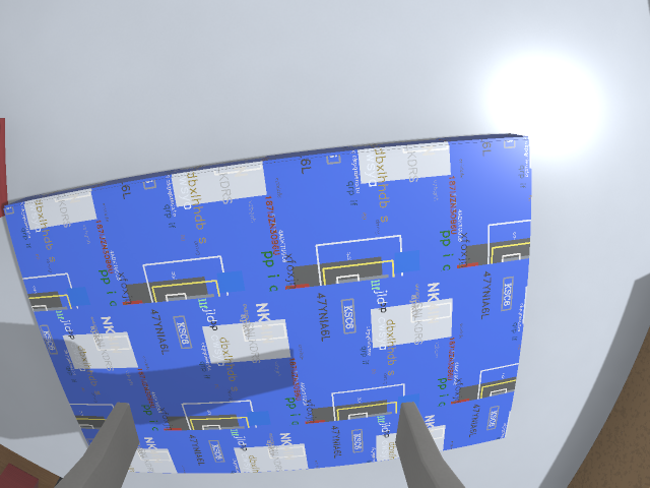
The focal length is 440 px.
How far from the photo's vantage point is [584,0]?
6.19 inches

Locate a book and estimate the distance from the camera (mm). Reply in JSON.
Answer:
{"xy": [288, 301], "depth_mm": 173}

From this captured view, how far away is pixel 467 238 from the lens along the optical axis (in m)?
0.169

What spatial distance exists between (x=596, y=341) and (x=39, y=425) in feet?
1.094

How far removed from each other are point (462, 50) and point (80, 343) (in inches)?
8.29

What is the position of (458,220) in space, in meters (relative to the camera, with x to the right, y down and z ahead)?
(0.052, -0.009, 0.166)

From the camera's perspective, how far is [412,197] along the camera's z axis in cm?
16.2

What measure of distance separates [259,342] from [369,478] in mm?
123

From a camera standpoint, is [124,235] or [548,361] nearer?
[124,235]

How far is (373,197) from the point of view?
0.530 ft

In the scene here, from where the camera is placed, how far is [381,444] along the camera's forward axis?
0.654 feet

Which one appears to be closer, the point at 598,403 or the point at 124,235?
the point at 124,235

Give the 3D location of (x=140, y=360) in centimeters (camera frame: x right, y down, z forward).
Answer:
(-8.2, 5.2, 17.8)

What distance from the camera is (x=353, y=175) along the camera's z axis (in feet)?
0.521

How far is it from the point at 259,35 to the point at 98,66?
2.75 inches

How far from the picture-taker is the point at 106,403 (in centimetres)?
18.5

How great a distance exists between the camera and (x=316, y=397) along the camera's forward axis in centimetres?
18.8
